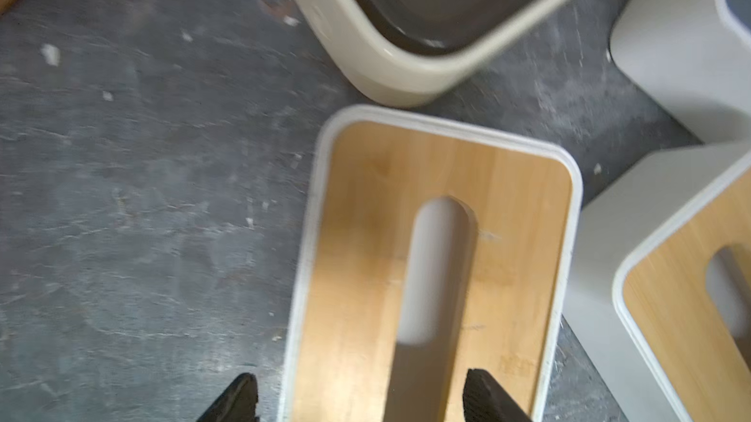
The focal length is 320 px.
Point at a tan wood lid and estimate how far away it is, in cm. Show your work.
Location: (362, 236)
Endpoints: (292, 303), (554, 347)
Apparent size = √((554 - 292)² + (347 - 303)²) = 266 px
Physical size ≈ 12.7 cm
Distance from the camera = focal length × physical size / apparent size = 320 × 12.7 / 266 = 15.3 cm
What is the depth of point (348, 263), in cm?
14.6
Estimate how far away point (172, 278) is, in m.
0.19
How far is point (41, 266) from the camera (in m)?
0.18
